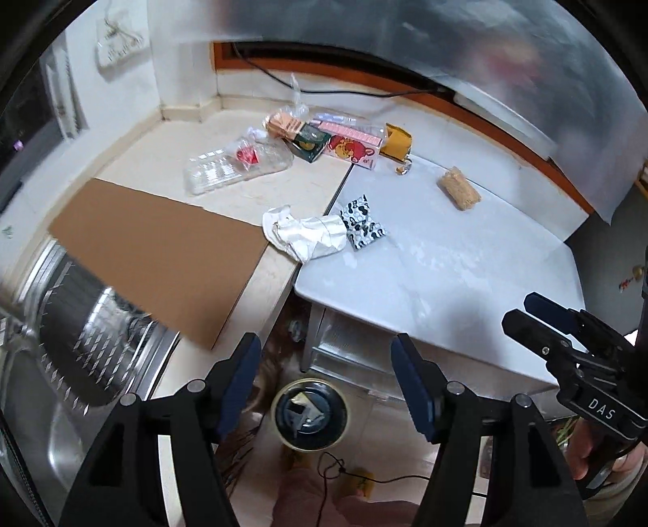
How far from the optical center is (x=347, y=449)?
30.74 inches

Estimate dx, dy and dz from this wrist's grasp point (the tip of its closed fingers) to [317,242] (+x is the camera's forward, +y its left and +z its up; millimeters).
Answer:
(142, 6, 71)

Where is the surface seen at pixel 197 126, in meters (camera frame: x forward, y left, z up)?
(0.448, 0.287, 0.340)

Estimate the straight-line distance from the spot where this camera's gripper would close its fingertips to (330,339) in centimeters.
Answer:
40.7

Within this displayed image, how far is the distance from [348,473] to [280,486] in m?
0.263

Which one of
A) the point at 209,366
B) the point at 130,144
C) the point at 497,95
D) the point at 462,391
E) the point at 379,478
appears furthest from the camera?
the point at 379,478

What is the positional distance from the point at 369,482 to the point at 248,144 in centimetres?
108.3

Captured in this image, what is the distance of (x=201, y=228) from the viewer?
11.61 inches

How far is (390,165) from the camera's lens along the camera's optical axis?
1.393 ft

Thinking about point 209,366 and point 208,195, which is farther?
point 208,195

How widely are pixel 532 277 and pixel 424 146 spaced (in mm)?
332

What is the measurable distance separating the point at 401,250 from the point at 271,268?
0.561 ft

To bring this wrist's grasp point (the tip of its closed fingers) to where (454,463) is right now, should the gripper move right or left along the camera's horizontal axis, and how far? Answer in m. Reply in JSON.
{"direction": "right", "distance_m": 0.033}

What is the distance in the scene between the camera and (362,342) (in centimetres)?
50.0

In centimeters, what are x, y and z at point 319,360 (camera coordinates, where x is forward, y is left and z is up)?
(70.2, 1.1, -24.7)

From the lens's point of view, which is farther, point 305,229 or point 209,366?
point 305,229

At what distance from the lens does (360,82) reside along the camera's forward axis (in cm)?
36.5

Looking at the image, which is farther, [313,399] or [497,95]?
[313,399]

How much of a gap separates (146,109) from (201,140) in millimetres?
242

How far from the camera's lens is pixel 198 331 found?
23.0 cm

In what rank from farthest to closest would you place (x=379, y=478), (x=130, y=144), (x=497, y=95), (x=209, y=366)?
(x=379, y=478) → (x=130, y=144) → (x=497, y=95) → (x=209, y=366)

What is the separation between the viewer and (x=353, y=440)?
2.633ft

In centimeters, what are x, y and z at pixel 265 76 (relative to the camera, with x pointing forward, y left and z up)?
(40.4, 12.5, 42.8)

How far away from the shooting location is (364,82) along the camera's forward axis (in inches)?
14.31

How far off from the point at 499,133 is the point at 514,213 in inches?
7.30

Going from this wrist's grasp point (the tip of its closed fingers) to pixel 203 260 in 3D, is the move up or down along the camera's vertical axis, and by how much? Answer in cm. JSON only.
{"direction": "up", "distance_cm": 5.2}

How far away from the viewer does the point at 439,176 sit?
0.431m
